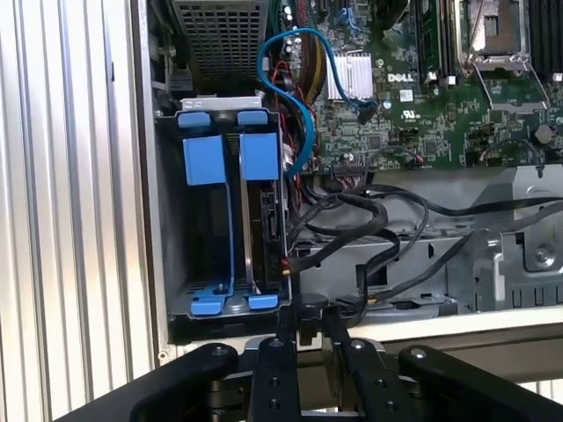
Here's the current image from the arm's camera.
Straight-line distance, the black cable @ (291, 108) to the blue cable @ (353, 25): 0.14 m.
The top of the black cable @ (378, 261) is 0.10 m above the table.
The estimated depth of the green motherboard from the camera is 0.35 m.
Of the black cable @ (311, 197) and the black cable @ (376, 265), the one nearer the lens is the black cable @ (376, 265).
